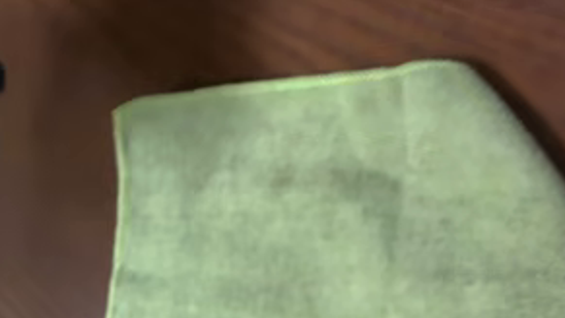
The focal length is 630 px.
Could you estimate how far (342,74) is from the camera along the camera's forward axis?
0.31m

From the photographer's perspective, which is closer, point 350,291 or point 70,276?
point 350,291

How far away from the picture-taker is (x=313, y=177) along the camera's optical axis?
30.4 centimetres

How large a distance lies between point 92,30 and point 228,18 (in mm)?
96

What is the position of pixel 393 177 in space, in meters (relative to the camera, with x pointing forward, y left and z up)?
(0.290, -0.048, -0.009)

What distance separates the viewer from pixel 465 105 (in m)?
0.29

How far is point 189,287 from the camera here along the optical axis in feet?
1.03

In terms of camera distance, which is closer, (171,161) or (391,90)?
(391,90)

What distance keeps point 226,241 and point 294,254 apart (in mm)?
37

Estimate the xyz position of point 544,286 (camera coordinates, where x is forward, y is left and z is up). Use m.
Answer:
(0.256, -0.100, -0.050)

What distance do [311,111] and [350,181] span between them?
0.134 ft

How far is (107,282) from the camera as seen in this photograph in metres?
0.34

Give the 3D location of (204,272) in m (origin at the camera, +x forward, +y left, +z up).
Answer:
(0.313, 0.039, -0.057)

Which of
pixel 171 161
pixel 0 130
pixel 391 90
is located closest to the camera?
pixel 391 90

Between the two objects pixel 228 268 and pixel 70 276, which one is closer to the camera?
pixel 228 268

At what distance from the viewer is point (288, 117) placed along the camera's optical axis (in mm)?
318

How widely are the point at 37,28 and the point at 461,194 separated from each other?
28.7 centimetres

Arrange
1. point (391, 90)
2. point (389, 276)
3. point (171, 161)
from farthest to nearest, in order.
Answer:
1. point (171, 161)
2. point (391, 90)
3. point (389, 276)

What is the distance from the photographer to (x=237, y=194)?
0.32m

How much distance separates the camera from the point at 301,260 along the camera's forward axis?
11.62 inches

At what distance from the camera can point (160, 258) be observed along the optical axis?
325 mm

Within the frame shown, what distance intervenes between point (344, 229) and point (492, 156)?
0.07 m

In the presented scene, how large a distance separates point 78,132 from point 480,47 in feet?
0.73
